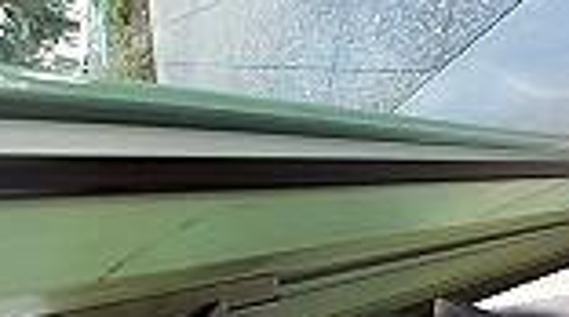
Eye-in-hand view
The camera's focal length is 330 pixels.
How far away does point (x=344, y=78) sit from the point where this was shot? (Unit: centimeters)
Seen from the camera, point (x=344, y=78) lies at a depth of 129.1 centimeters.
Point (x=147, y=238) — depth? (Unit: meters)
Point (x=147, y=238) is at a depth of 0.152 meters.
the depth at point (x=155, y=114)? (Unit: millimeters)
The z-distance from the camera to point (x=155, y=114) is 166 millimeters.
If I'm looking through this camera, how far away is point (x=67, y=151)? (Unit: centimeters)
Point (x=67, y=151) sits 13.4 centimeters from the camera.
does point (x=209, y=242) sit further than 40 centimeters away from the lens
No
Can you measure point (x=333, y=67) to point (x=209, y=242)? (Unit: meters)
Going straight from point (x=333, y=67) to point (x=209, y=242) covers 1.244 meters.
